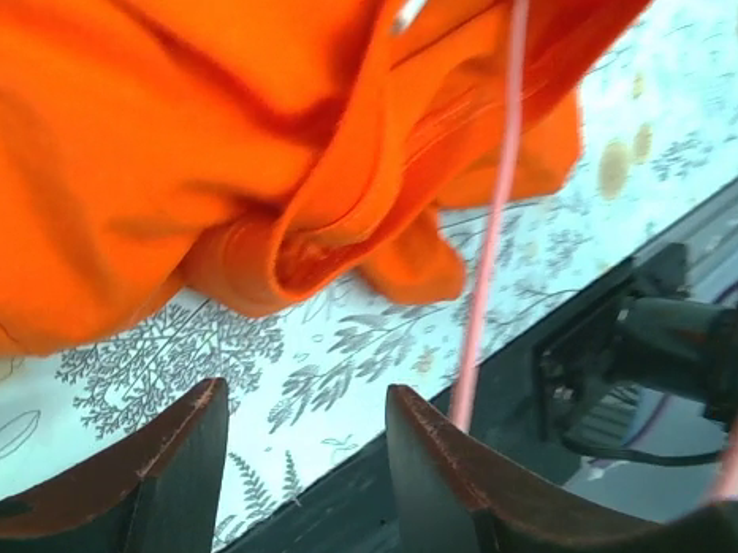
1. Which is more close to camera, the point at (94, 81) or the point at (654, 379)?
the point at (94, 81)
2. Pick the nearer of the point at (358, 403) and the point at (479, 45).
the point at (479, 45)
3. The point at (374, 119) or the point at (485, 173): which one is farther away from the camera?
the point at (485, 173)
4. Give the 3D distance separating the point at (94, 81) and the point at (374, 119). Use centimeters. A rough figure will do.
7 cm
